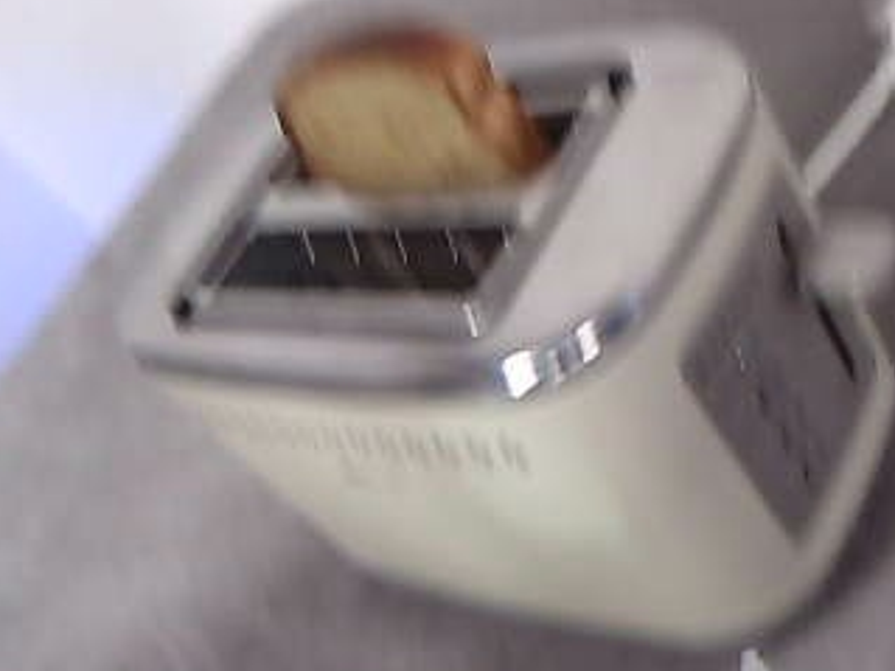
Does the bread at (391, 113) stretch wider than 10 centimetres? No.
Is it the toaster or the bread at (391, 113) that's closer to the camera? toaster
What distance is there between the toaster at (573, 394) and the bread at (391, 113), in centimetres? 14.2
